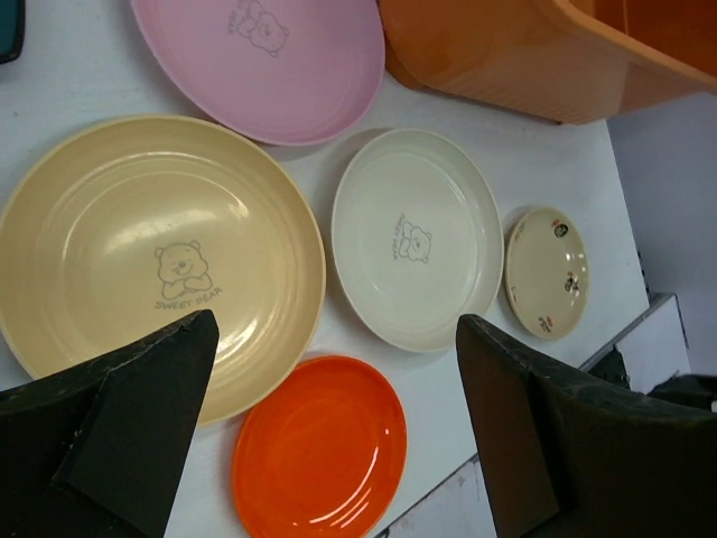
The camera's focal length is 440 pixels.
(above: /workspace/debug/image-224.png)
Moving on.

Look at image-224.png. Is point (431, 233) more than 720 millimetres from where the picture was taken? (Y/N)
N
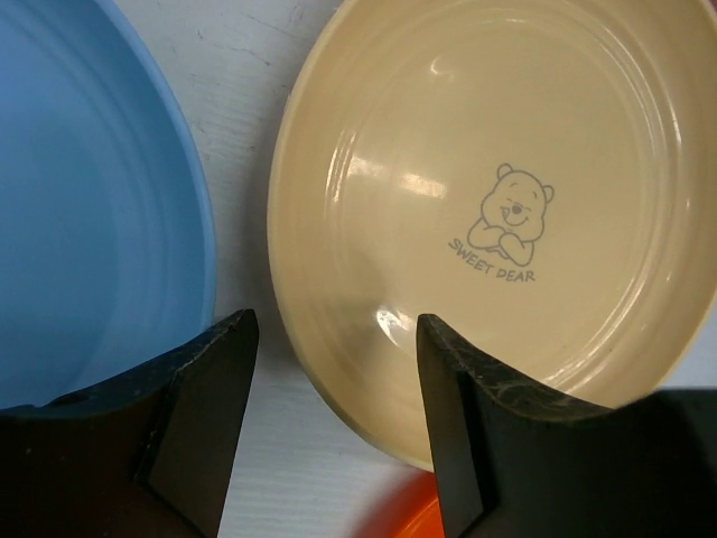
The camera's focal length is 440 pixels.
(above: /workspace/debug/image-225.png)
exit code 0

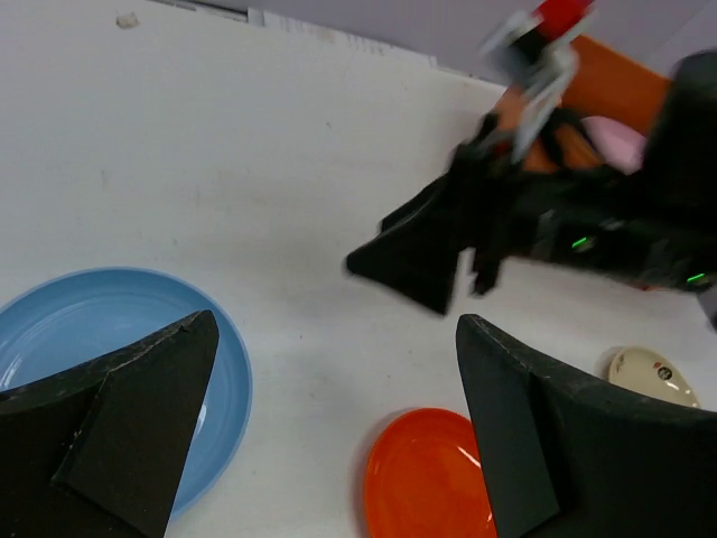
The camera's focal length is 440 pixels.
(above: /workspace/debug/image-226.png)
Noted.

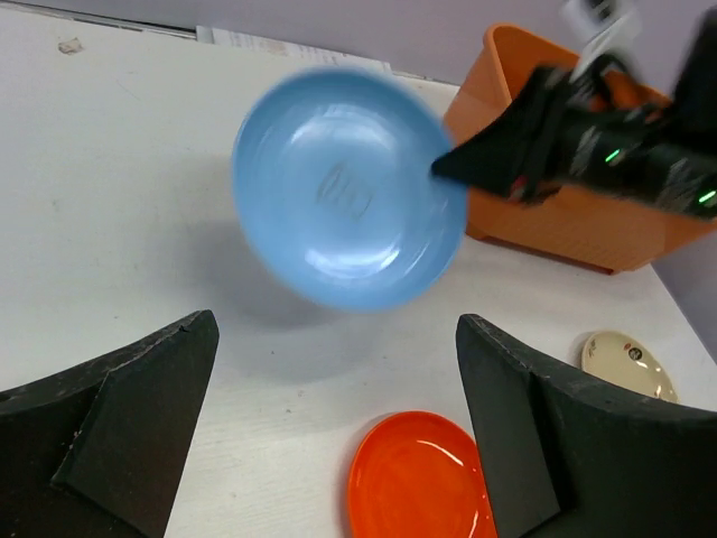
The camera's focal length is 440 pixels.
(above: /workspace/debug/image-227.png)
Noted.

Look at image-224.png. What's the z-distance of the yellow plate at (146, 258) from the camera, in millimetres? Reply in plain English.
286 millimetres.
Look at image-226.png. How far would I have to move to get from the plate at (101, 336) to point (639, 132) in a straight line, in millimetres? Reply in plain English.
795 millimetres
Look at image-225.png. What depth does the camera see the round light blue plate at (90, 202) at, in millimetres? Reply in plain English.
I'd estimate 131 millimetres.
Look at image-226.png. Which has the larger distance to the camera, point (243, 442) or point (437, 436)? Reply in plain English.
Point (437, 436) is more distant.
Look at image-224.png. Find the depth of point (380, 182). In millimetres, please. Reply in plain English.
Roughly 390 millimetres from the viewpoint.
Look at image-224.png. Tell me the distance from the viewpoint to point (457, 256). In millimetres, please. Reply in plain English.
Approximately 437 millimetres.
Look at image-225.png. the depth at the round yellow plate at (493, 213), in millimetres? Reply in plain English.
Its depth is about 175 millimetres.
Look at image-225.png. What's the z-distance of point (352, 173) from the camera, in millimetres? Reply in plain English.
About 151 millimetres from the camera.
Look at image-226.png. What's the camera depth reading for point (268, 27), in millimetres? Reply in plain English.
It's 623 millimetres away.
